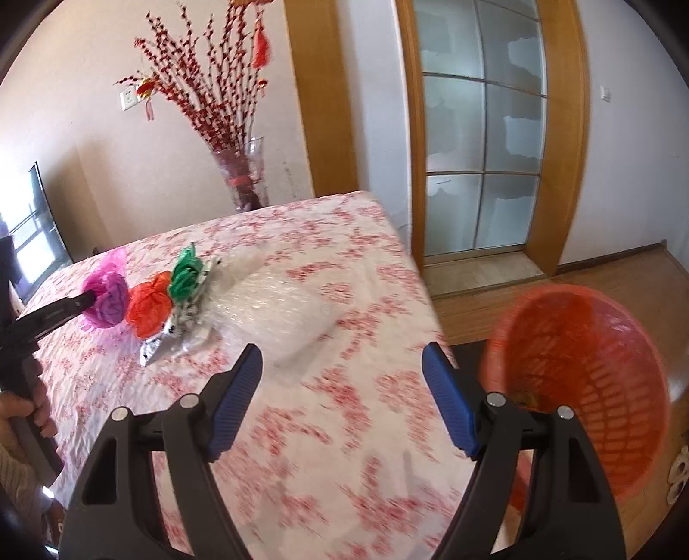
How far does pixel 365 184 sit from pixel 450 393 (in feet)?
3.089

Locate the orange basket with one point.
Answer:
[603, 388]

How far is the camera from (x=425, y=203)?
978mm

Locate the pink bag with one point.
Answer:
(105,295)

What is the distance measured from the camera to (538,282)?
4.289 feet

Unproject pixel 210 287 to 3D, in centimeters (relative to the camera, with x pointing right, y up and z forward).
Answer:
(-14.9, -0.7, 27.2)

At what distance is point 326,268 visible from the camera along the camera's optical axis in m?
0.331

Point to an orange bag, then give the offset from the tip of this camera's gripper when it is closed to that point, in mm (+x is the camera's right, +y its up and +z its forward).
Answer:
[150, 308], offset (-254, 1, 151)

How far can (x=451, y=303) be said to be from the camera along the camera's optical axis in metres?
1.293

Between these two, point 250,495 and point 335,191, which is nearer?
point 250,495

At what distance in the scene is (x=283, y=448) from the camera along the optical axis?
162 millimetres

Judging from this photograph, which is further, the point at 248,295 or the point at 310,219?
the point at 310,219

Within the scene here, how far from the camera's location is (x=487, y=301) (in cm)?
126.0

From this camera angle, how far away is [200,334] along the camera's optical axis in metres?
0.247

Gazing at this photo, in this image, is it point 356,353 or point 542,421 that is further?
point 356,353

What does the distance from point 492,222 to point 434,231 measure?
406 mm

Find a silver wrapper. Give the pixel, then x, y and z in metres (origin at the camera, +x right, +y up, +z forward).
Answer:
[165,340], at (-0.193, -0.065, 0.236)

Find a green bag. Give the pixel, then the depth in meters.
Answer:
(184, 276), 0.246 meters

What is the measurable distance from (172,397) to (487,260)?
1733mm

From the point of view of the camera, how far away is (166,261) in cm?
40.5

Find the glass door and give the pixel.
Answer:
(482, 129)

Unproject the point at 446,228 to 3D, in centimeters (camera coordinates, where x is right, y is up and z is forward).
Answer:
(59.6, 30.7, 142.2)

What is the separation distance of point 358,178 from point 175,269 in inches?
31.14
